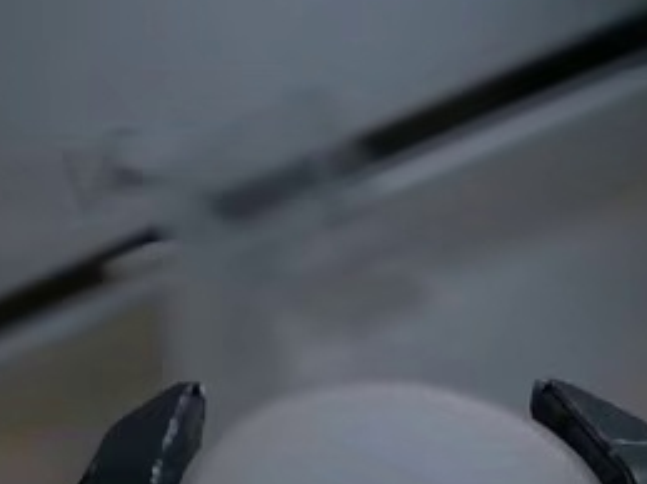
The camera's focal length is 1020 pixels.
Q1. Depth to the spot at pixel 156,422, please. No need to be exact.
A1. 0.09 metres

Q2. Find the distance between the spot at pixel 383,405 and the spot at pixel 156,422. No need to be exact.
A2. 0.02 metres

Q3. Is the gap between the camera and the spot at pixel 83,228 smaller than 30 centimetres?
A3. Nope

